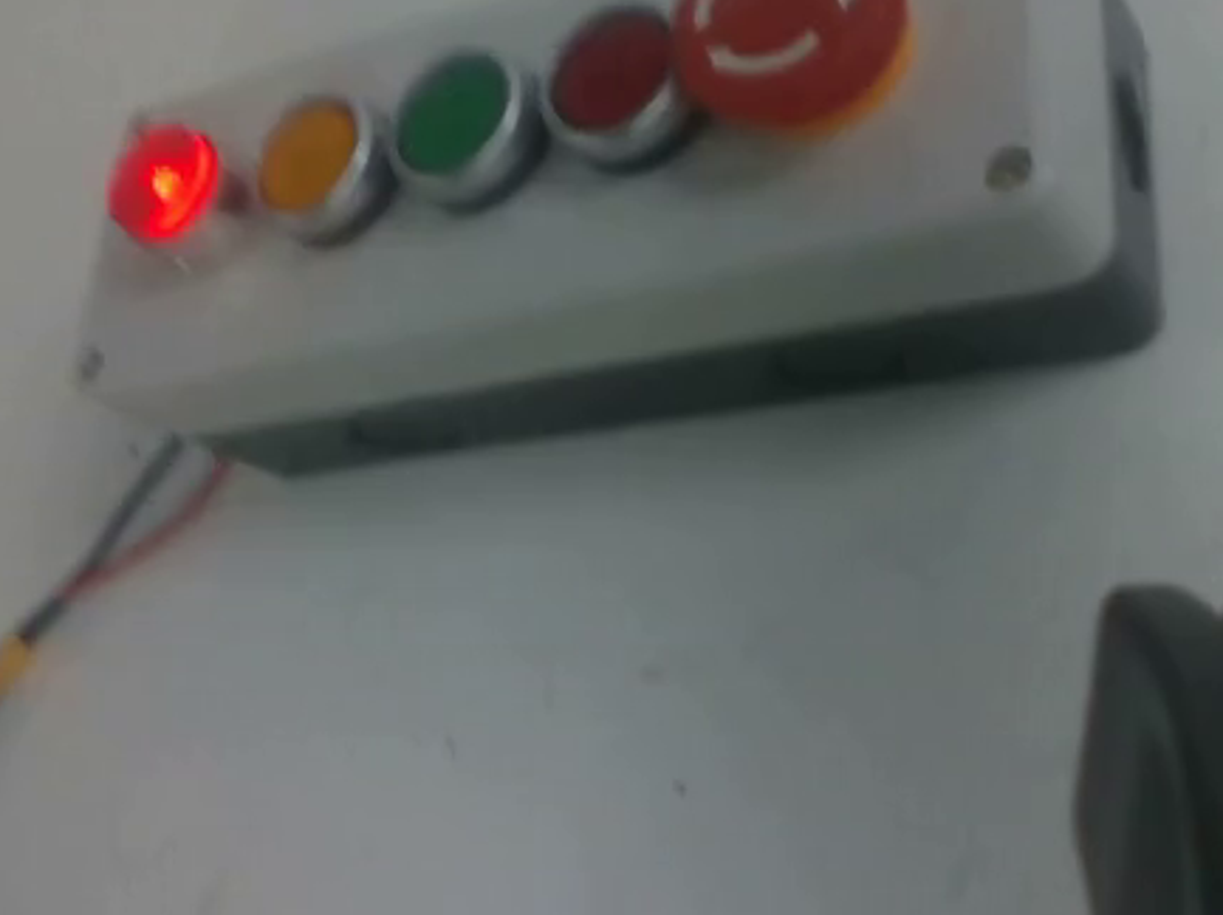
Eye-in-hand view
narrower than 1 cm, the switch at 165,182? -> No
